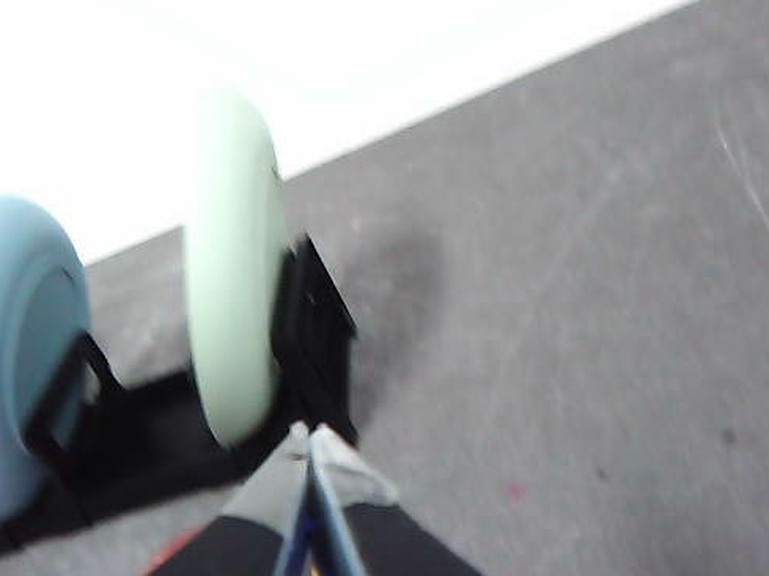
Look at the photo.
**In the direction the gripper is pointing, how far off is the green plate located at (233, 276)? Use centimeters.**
roughly 19.0 centimeters

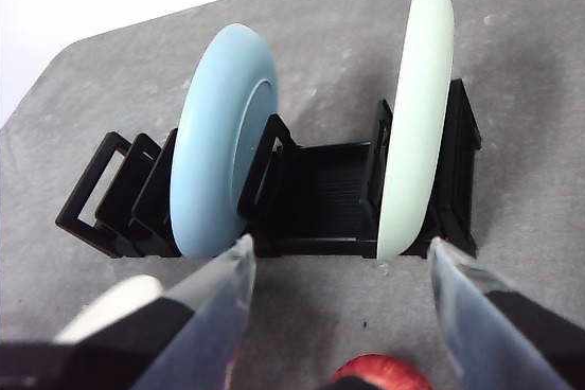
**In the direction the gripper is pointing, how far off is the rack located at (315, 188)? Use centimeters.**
roughly 31.7 centimeters

